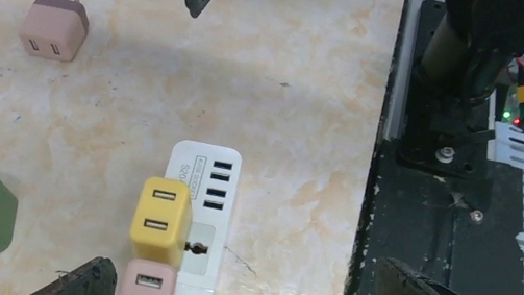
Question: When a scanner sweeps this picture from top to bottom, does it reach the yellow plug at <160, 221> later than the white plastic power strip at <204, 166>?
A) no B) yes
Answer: B) yes

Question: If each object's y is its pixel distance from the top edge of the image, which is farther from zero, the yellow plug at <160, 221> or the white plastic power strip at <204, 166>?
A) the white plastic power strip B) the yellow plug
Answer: B) the yellow plug

